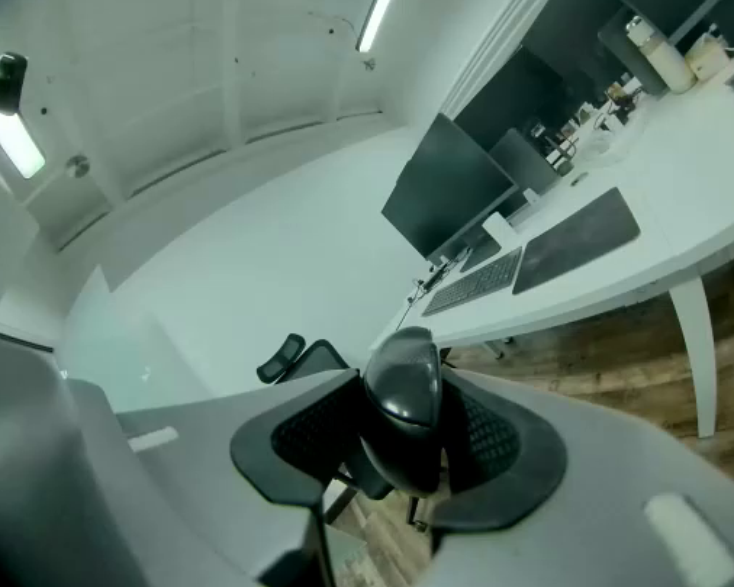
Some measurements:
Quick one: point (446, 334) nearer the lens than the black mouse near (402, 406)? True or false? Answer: False.
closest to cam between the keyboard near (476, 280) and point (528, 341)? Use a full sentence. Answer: When the keyboard near (476, 280) and point (528, 341) are compared by distance to the camera, the closer is the keyboard near (476, 280).
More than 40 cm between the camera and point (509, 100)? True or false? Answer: True.
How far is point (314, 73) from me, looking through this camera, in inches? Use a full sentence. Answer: The range from the camera to point (314, 73) is 80.8 in.
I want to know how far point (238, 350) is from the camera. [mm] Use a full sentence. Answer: Looking through the camera, point (238, 350) is about 1657 mm away.
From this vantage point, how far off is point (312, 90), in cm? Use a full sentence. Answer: The distance between the lens and point (312, 90) is 231.8 cm.
